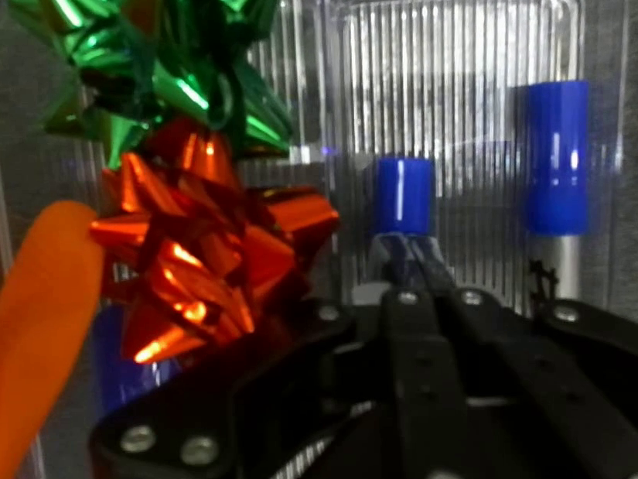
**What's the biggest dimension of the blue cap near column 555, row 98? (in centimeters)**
around 4.4 cm

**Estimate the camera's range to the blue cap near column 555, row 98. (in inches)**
I'd say 6.4 in.

